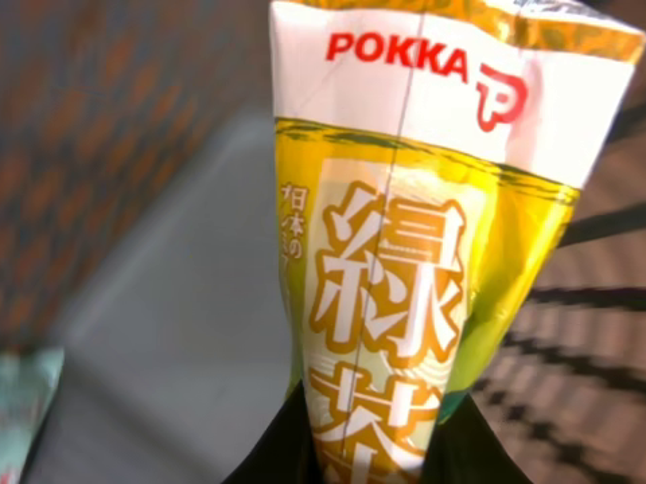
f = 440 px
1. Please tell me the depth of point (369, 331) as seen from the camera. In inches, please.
2.5 inches.
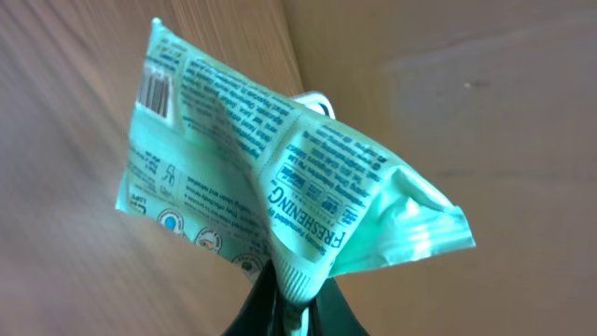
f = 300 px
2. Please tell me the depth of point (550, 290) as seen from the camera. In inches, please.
13.0 inches.
